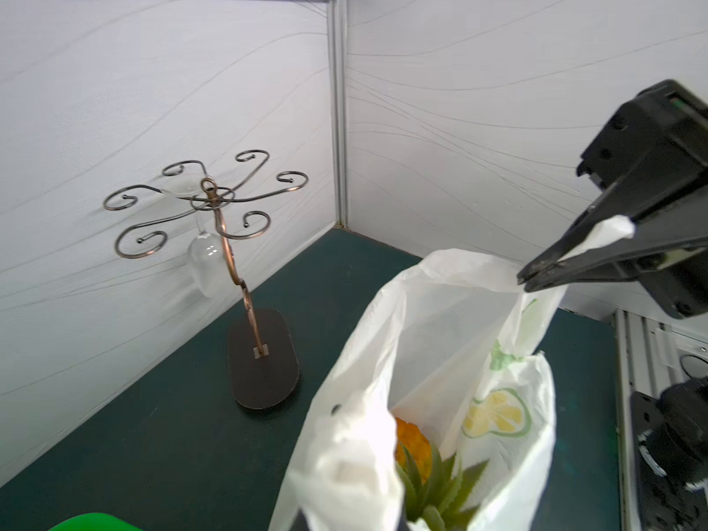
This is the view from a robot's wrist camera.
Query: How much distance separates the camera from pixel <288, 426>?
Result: ~19.0 inches
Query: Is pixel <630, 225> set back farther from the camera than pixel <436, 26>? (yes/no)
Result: No
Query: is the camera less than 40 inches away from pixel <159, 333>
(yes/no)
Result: Yes
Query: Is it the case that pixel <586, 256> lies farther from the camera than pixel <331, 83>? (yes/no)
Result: No
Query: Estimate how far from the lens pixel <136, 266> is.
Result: ~19.0 inches
